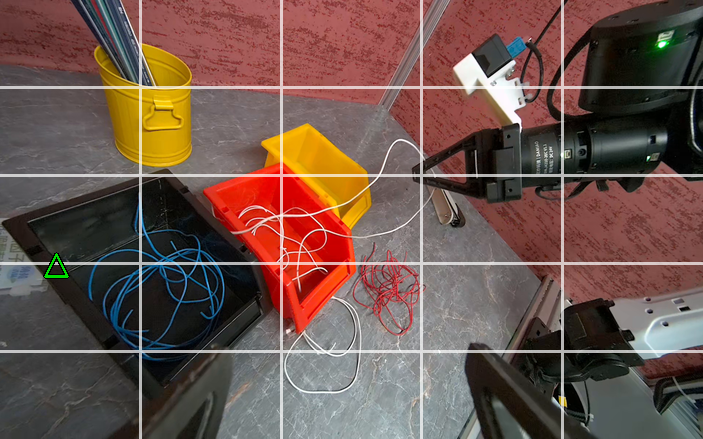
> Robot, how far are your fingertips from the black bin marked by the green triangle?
about 9.2 inches
